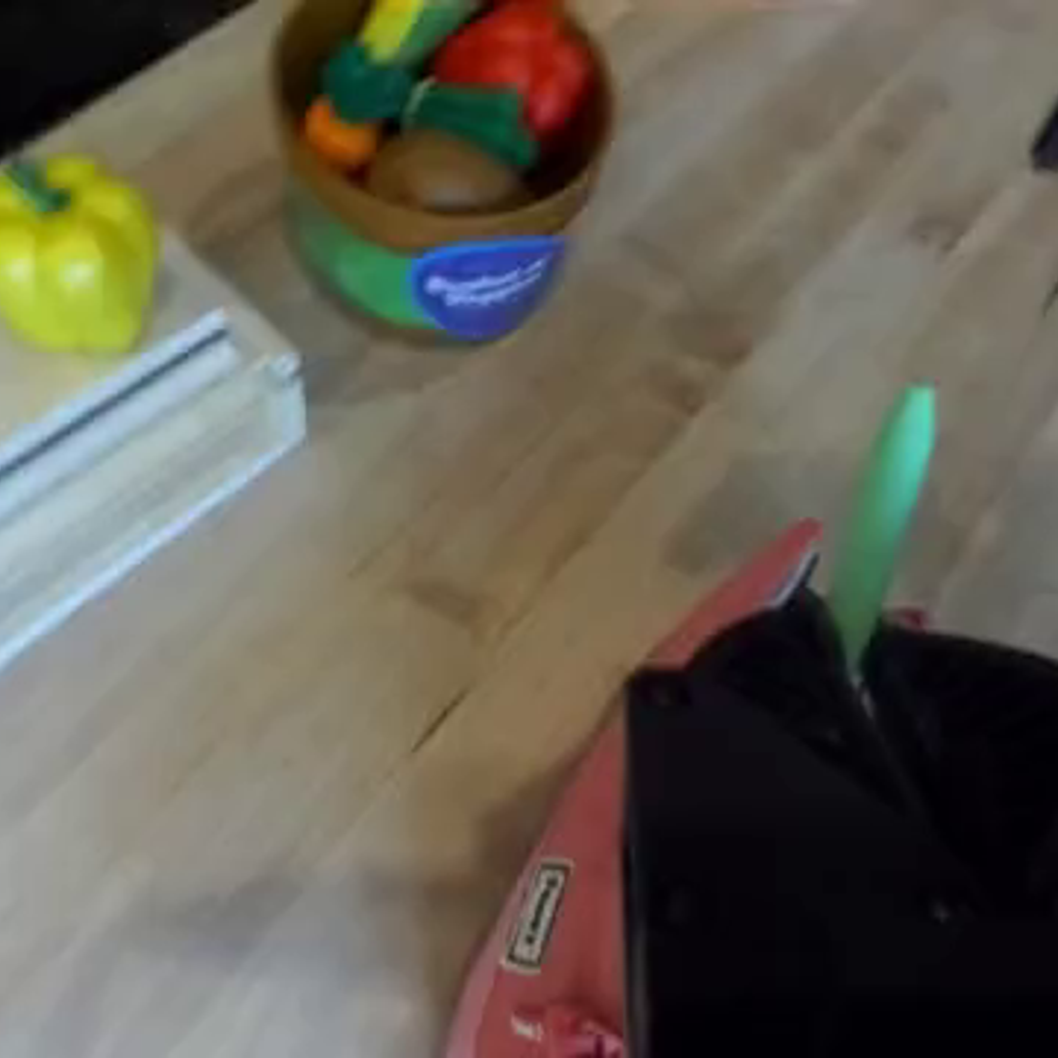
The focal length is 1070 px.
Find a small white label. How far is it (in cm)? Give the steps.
Location: (530, 938)
Endpoints: (519, 971), (556, 859)
Apparent span = √((556 - 519)² + (971 - 859)²) = 118 px
Real span ≈ 3.5 cm
Distance from the camera = focal length × real span / apparent span = 1070 × 3.5 / 118 = 31.7 cm
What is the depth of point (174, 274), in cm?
39.5
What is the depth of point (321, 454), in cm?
43.7
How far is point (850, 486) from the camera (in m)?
0.476
